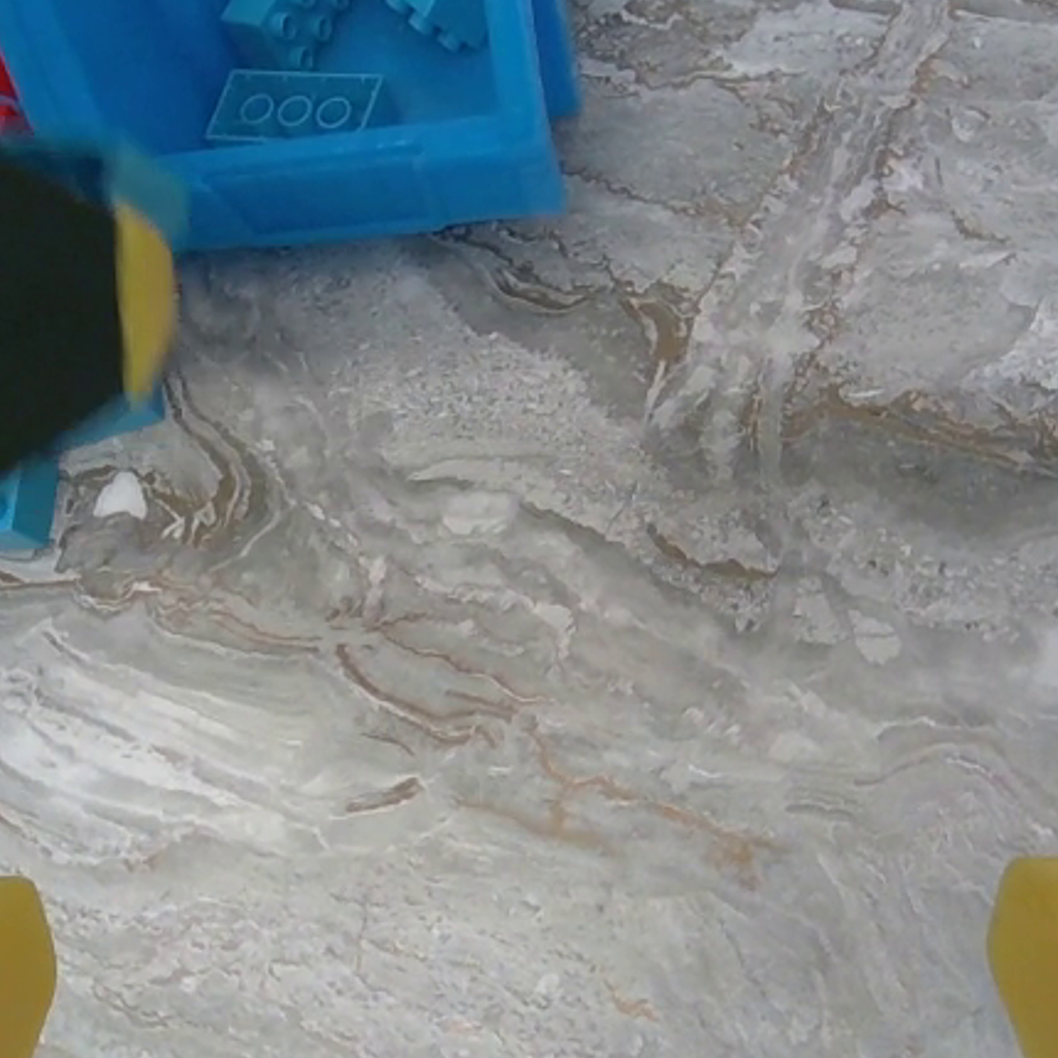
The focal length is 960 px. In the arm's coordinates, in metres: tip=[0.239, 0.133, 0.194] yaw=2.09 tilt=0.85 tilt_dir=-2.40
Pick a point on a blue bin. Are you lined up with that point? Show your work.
Blue bin: at (116, 50)
Spot straight below the gripper: (685, 921)
Error right in the picture ~ -0.150 m
Error up in the picture ~ 0.261 m
Picture right, in the arm's axes = (cos(yaw), sin(yaw)) = (cos(2.09), sin(2.09)) = (-0.496, 0.868)
Picture up, in the arm's axes = (-sin(yaw), cos(yaw)) = (-0.868, -0.496)
Move = error right * picture right + error up * picture up = -0.150 * (-0.496, 0.868) + 0.261 * (-0.868, -0.496) = (-0.152, -0.260) m
Goal = tip + move = (0.239, 0.133) + (-0.152, -0.260) = (0.087, -0.127) m
Length of the move = sqrt((-0.152)**2 + (-0.260)**2) = 0.301 m
Lined up (within 0.02 m)? 0.301 >= 0.02, so no
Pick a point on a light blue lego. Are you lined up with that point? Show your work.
Light blue lego: at (6, 517)
Spot straight below the gripper: (685, 921)
Error right in the picture ~ -0.218 m
Error up in the picture ~ 0.133 m
Picture right, in the arm's axes = (cos(yaw), sin(yaw)) = (cos(2.09), sin(2.09)) = (-0.496, 0.868)
Picture up, in the arm's axes = (-sin(yaw), cos(yaw)) = (-0.868, -0.496)
Move = error right * picture right + error up * picture up = -0.218 * (-0.496, 0.868) + 0.133 * (-0.868, -0.496) = (-0.007, -0.255) m
Goal = tip + move = (0.239, 0.133) + (-0.007, -0.255) = (0.232, -0.122) m
Length of the move = sqrt((-0.007)**2 + (-0.255)**2) = 0.255 m
Lined up (within 0.02 m)? 0.255 >= 0.02, so no
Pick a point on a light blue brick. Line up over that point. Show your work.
Light blue brick: at (264, 107)
Spot straight below the gripper: (685, 921)
Error right in the picture ~ -0.128 m
Error up in the picture ~ 0.283 m
Picture right, in the arm's axes = (cos(yaw), sin(yaw)) = (cos(2.09), sin(2.09)) = (-0.496, 0.868)
Picture up, in the arm's axes = (-sin(yaw), cos(yaw)) = (-0.868, -0.496)
Move = error right * picture right + error up * picture up = -0.128 * (-0.496, 0.868) + 0.283 * (-0.868, -0.496) = (-0.182, -0.251) m
Goal = tip + move = (0.239, 0.133) + (-0.182, -0.251) = (0.057, -0.118) m
Length of the move = sqrt((-0.182)**2 + (-0.251)**2) = 0.310 m
Already lined up (within 0.02 m)? 0.310 >= 0.02, so no
